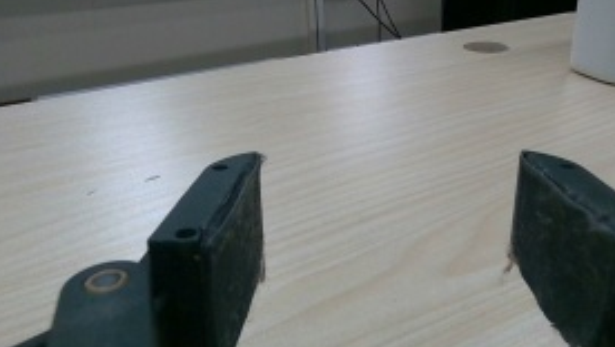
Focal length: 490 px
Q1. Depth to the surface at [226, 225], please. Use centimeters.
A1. 7.8 cm

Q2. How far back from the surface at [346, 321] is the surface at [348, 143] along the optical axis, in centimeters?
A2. 13.0 cm

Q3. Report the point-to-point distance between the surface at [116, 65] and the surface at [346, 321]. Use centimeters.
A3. 147.9 cm

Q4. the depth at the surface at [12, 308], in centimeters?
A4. 19.9 cm

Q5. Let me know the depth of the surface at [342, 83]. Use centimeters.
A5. 41.6 cm

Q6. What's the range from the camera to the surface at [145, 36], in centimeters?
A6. 148.1 cm

